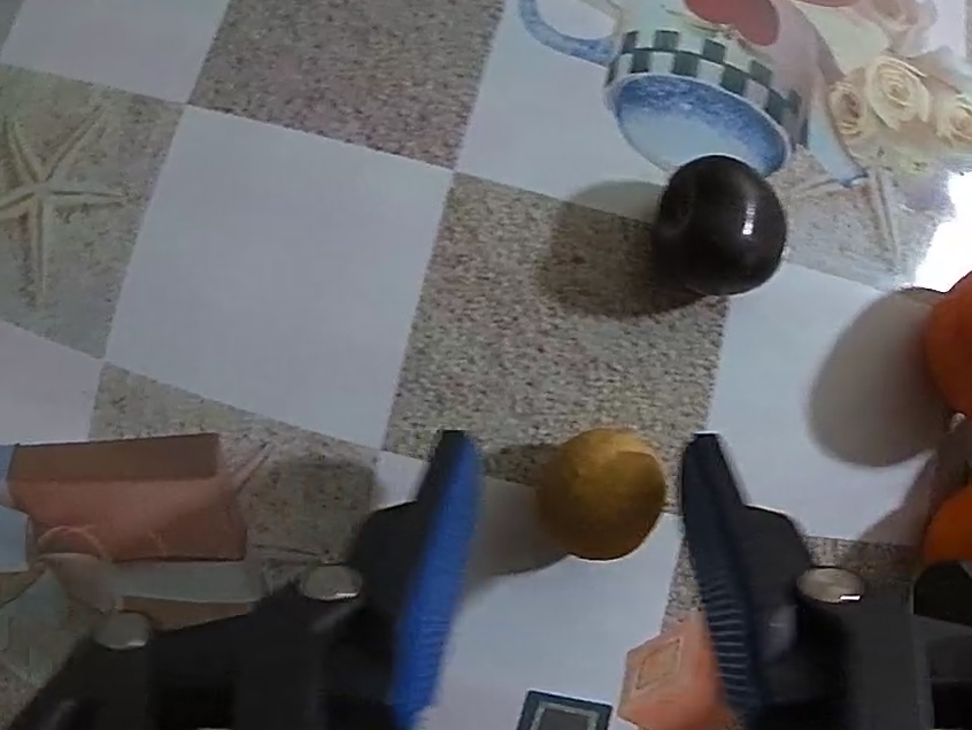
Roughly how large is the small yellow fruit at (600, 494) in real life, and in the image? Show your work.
True span ≈ 2.6 cm
Edge pixels: (564, 549), (639, 436)
Apparent span = √((639 − 564)² + (549 − 436)²) = 136 px
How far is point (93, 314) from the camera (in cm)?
13.2
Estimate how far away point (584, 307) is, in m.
0.151
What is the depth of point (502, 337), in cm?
14.7
